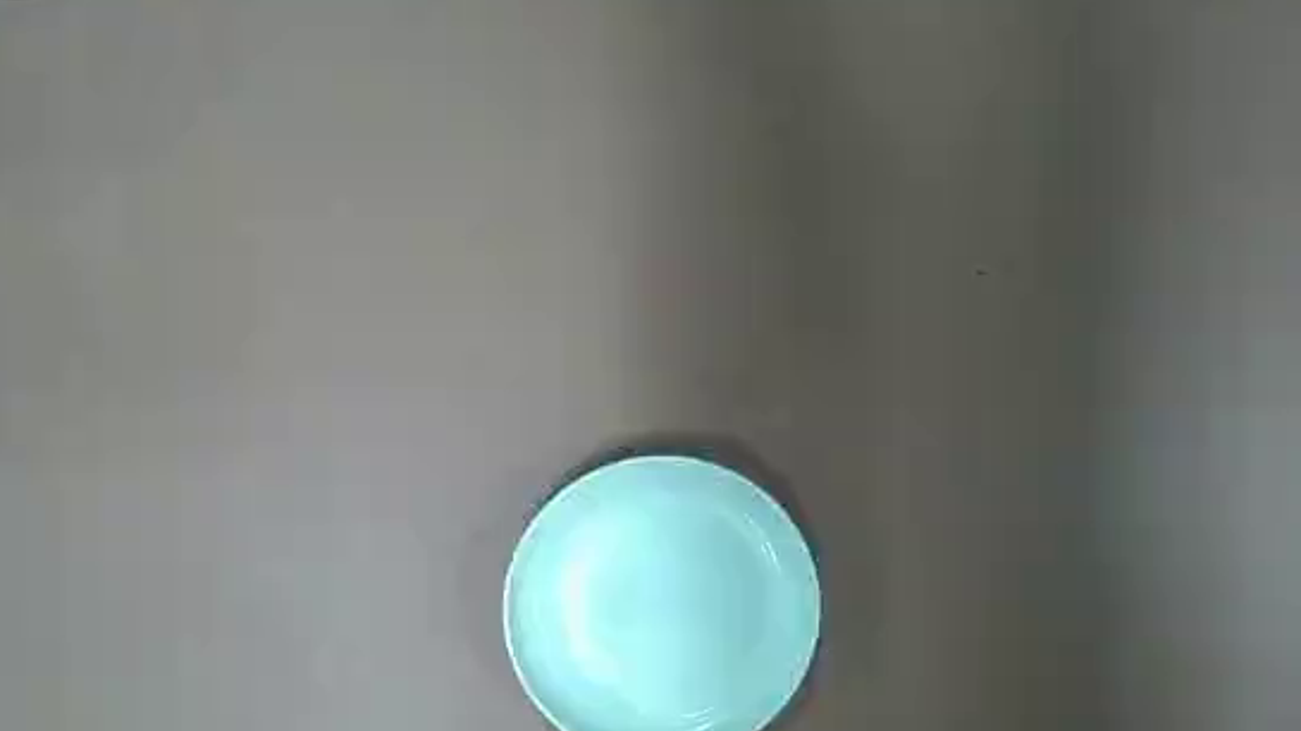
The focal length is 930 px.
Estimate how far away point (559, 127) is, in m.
0.569
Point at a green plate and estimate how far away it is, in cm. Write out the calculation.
Pixel: (664, 591)
Endpoints: (504, 610), (819, 610)
Apparent size = 819 − 504 = 315 px
True size ≈ 20.0 cm
Depth = focal length × true size ÷ apparent size = 930 × 20.0 ÷ 315 = 59.0 cm
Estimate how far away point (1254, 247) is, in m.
0.573
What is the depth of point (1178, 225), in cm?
57.2
